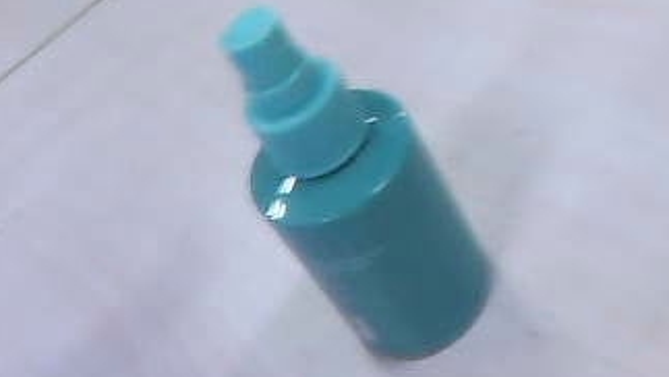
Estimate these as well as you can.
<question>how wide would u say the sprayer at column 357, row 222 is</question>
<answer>44 mm</answer>
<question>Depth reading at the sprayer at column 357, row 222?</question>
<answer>239 mm</answer>
